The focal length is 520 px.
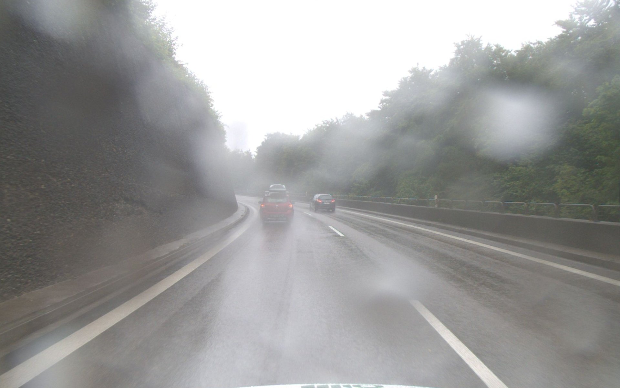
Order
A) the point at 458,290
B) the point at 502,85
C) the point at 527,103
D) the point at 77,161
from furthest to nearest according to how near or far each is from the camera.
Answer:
the point at 502,85 → the point at 527,103 → the point at 77,161 → the point at 458,290

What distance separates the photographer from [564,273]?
1045cm

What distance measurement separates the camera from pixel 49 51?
9.96 meters

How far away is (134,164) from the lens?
1312 cm

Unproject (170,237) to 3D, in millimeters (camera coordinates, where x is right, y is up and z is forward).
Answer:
(-4093, -1246, 14712)

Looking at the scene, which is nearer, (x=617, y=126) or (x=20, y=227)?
(x=20, y=227)

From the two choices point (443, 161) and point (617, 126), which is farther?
point (443, 161)

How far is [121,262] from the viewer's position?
1030 centimetres

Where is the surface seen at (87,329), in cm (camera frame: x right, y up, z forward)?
(-262, -152, 600)

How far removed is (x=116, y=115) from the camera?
42.1 feet

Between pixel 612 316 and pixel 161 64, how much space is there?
1787 cm

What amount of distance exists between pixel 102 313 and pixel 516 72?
37.7 metres

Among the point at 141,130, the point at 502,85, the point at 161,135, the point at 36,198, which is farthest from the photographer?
the point at 502,85

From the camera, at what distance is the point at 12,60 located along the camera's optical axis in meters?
8.29

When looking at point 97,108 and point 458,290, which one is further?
point 97,108

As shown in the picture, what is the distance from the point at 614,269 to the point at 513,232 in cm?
725

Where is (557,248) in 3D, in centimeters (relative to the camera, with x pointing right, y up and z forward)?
(628, -143, 1349)

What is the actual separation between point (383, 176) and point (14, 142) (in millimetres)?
63819

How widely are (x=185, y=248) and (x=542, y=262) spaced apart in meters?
8.99

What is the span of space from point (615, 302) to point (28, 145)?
29.9 feet

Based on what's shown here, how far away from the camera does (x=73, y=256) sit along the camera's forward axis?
8.60m

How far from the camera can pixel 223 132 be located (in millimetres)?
47193

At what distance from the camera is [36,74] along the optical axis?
8.98 meters
